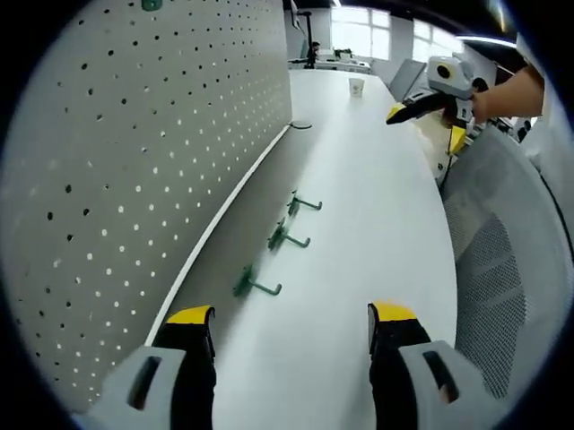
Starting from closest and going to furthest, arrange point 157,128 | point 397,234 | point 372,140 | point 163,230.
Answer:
point 157,128, point 163,230, point 397,234, point 372,140

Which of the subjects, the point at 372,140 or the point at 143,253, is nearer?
the point at 143,253

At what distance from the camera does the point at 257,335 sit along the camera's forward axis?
0.167 m

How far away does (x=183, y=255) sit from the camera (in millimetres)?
207

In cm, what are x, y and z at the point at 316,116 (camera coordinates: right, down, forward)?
(7.6, -30.0, 49.6)

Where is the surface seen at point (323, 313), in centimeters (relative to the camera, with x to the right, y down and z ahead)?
(3.4, 9.8, 17.8)

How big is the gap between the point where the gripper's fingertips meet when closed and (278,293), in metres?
0.078

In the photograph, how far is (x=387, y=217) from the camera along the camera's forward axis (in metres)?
0.250

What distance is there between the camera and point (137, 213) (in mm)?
134

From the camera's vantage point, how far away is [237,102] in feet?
0.768

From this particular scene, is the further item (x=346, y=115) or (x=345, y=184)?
(x=346, y=115)

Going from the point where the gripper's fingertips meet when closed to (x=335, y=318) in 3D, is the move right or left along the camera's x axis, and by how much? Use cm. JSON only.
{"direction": "right", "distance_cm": 5.0}

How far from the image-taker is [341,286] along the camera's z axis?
19.6 cm

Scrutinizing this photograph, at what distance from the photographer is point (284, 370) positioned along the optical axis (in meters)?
0.142

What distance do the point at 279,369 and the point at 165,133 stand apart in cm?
25.7

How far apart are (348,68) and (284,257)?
3704 millimetres

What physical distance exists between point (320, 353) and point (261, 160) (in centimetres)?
33.1

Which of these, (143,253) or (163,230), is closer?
(143,253)

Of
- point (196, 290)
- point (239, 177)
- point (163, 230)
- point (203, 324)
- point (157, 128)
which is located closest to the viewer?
point (203, 324)

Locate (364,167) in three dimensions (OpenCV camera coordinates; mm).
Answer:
(139, -98, 327)

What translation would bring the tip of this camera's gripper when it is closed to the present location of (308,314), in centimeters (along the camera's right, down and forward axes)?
(2.2, 4.9, 5.5)

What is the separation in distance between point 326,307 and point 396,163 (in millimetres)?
313

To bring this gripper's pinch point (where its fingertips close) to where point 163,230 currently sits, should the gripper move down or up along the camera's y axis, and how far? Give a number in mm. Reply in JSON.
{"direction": "up", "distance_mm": 38}

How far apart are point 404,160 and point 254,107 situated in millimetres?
318

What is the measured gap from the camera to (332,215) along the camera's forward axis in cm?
25.9

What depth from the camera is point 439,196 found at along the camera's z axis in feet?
0.886

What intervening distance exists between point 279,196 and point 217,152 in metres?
0.115
